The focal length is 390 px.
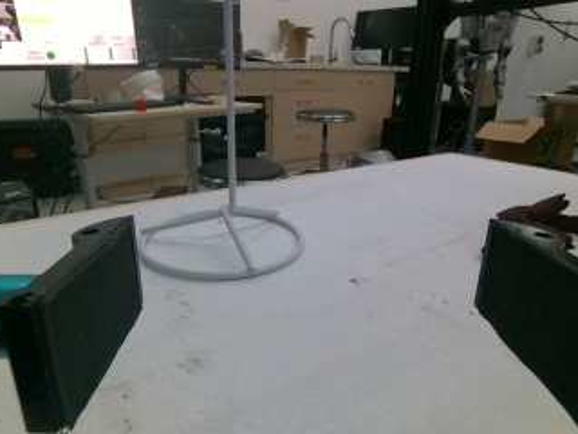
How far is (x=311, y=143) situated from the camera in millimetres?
3302

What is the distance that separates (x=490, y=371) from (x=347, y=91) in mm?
3358

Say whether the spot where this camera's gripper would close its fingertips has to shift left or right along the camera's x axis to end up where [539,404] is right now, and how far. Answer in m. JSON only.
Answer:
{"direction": "right", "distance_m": 0.107}

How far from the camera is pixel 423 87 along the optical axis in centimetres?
154.5

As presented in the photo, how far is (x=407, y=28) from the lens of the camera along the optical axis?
3.478 metres

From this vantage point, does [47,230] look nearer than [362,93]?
Yes

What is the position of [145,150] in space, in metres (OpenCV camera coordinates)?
(-0.708, -0.325, 1.896)

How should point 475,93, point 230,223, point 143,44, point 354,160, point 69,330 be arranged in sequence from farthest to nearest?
point 475,93
point 354,160
point 143,44
point 230,223
point 69,330

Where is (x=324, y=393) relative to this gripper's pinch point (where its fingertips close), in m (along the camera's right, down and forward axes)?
(0.012, 0.073, 0.065)

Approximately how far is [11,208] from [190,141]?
0.901 metres

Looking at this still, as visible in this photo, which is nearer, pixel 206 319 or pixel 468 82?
pixel 206 319

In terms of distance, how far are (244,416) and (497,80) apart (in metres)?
4.039

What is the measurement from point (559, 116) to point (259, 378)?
2577 millimetres

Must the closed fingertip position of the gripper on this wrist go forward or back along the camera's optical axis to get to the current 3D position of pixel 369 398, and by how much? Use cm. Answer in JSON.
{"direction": "forward", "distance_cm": 6.3}

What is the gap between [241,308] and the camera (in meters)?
0.240

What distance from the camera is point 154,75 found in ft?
5.718

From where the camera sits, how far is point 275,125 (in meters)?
3.051

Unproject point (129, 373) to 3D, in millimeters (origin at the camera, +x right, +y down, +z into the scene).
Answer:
(-77, 75, 185)

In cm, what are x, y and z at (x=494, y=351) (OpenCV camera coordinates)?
(10.7, 7.1, 21.0)

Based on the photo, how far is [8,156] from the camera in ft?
7.448

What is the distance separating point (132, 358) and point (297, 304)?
3.95 inches

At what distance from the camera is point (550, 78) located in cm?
440.6

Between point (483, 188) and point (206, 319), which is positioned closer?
point (206, 319)

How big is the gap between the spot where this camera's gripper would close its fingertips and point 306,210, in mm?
299

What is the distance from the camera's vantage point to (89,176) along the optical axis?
1685 millimetres

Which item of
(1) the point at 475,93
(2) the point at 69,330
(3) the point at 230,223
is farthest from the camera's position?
(1) the point at 475,93

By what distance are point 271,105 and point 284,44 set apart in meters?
0.607
